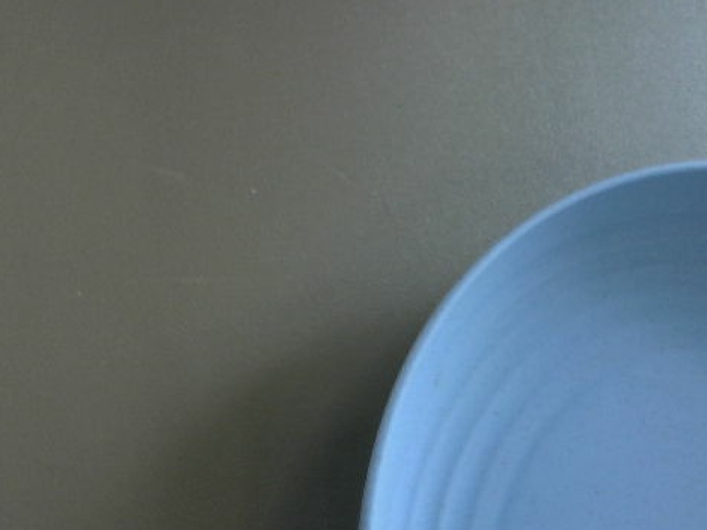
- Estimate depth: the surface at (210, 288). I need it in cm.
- I'd say 17.3 cm.
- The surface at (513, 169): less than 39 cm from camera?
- yep
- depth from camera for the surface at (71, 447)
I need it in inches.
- Looks like 6.2 in.
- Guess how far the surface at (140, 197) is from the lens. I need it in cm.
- Roughly 17.3 cm from the viewpoint.
